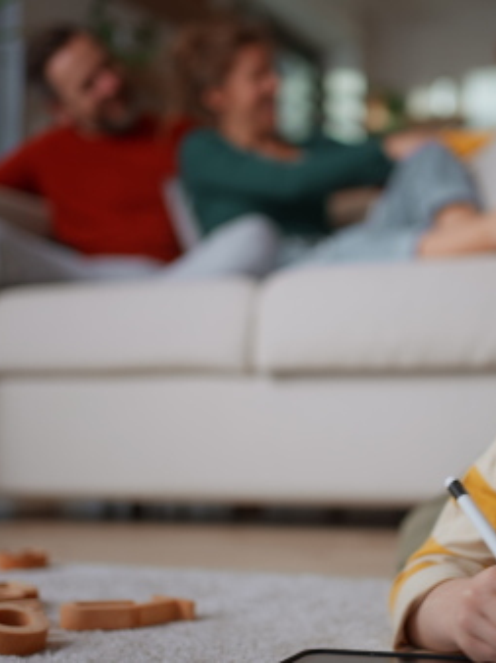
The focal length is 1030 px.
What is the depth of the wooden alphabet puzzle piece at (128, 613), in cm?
86.4
